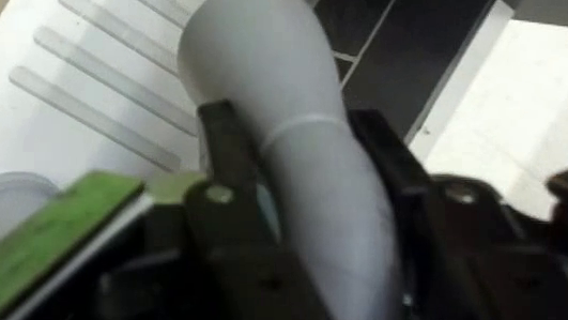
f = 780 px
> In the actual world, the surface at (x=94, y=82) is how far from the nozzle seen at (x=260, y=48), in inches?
That's roughly 6.3 in.
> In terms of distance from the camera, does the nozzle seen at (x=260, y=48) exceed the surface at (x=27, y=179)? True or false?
False
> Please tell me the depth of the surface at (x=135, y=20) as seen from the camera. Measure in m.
The depth is 0.311 m.
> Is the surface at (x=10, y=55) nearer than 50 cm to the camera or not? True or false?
True
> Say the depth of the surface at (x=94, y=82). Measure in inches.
12.3 in or so.
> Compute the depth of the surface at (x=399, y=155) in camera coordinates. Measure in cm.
I'd estimate 14.9 cm.
